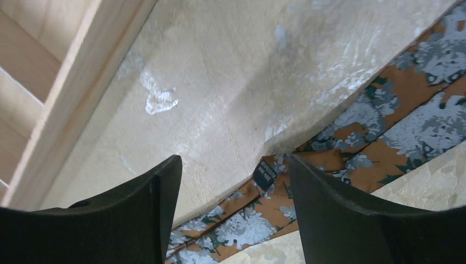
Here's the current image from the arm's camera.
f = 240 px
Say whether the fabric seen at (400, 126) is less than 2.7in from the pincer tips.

no

